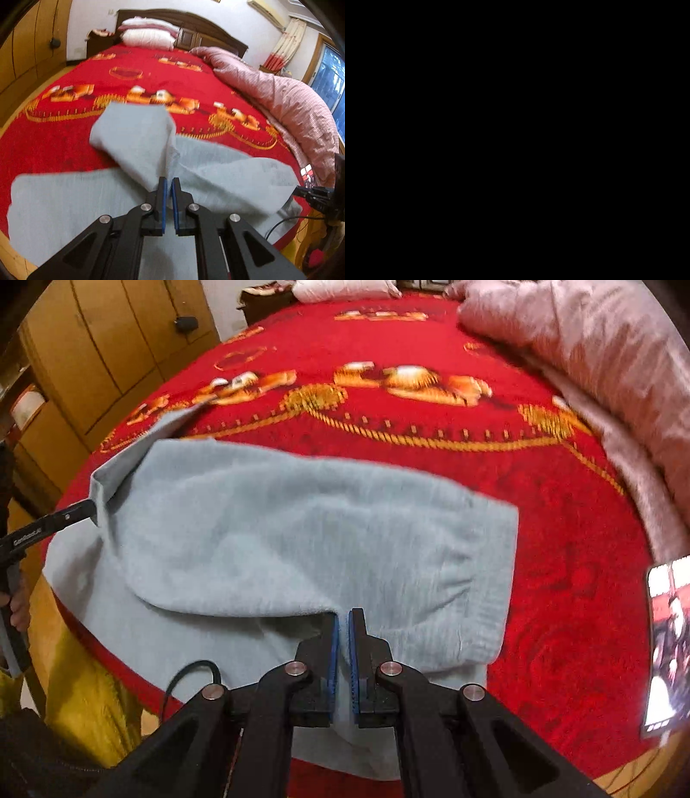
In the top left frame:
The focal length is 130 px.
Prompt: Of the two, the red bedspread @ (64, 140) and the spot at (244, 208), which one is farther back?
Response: The red bedspread @ (64, 140)

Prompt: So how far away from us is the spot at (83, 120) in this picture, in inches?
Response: 9.2 inches

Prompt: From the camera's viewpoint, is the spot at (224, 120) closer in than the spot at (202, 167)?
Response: No

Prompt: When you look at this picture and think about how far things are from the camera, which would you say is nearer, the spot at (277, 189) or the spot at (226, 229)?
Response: The spot at (226, 229)

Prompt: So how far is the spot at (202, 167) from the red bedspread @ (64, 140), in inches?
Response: 9.8 inches

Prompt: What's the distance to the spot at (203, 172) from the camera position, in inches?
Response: 7.7 inches

